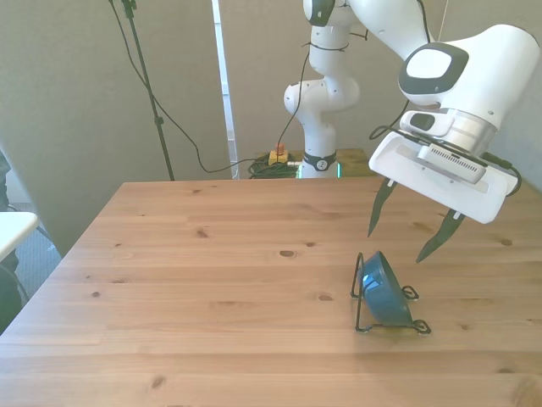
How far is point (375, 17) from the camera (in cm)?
63.2
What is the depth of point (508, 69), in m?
0.436
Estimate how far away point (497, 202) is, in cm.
47.4
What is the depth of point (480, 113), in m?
0.451
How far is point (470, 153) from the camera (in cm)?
46.7
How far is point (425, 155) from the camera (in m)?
0.500
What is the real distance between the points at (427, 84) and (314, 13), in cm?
40.3
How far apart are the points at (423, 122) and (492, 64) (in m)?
0.109
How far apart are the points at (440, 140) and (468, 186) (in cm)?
8.1
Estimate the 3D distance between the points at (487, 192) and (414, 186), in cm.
9.8
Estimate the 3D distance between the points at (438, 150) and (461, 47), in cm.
15.4
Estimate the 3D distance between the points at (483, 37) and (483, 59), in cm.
4.0
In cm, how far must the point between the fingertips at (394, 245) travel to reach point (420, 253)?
4.1
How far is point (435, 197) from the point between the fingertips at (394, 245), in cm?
9.9
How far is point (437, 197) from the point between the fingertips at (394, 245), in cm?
10.1
